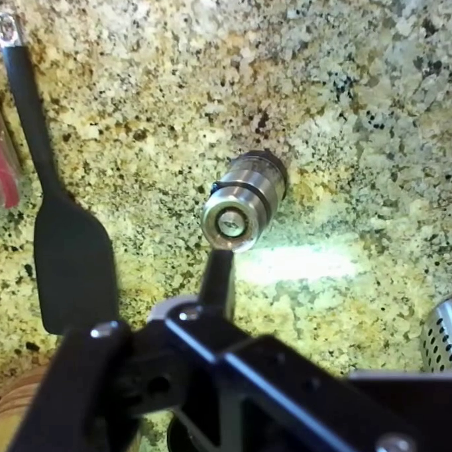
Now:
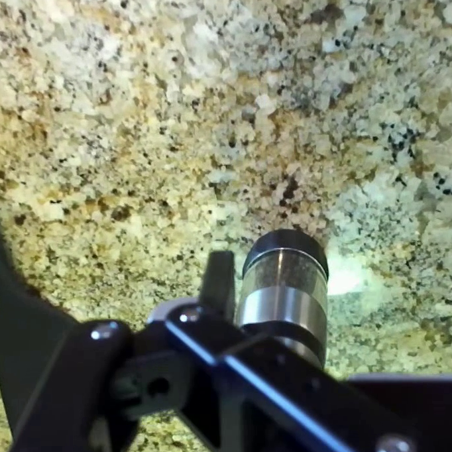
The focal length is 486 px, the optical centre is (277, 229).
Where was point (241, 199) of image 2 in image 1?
[227, 126]
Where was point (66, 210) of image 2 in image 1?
[101, 131]
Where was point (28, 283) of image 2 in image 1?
[67, 189]
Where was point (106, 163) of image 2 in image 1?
[132, 95]
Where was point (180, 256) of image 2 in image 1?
[181, 171]
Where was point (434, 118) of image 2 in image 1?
[365, 69]
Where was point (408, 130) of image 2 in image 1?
[347, 78]
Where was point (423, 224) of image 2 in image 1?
[360, 151]
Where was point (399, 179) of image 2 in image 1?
[341, 115]
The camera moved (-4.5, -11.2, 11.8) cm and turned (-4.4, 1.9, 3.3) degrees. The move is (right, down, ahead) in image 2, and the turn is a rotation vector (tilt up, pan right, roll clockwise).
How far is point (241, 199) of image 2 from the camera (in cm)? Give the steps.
Match in image 1: (227, 126)
Lens distortion: small
Corrected for the turn = (227, 126) rotated by (4.4, -1.9, -3.3) degrees = (202, 89)
Shift in y = 89 − 199 = -110 px
Pixels from centre = 89 − 229 = -140 px
Depth = (focal length × move down − pixels from centre × move ahead) / shift = (486 × (-11.2) − (-140) × 11.8) / (-110) = (-5443.2 − (-1652)) / (-110) = -3791.2 / (-110) = 34.5 cm
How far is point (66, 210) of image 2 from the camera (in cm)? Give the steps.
Match in image 1: (101, 131)
Lens distortion: small
Corrected for the turn = (101, 131) rotated by (4.4, -1.9, -3.3) degrees = (73, 101)
Shift in y = 101 − 210 = -109 px
Pixels from centre = 101 − 229 = -128 px
Depth = (focal length × move down − pixels from centre × move ahead) / shift = (486 × (-11.2) − (-128) × 11.8) / (-109) = (-5443.2 − (-1510.4)) / (-109) = -3932.8 / (-109) = 36.1 cm
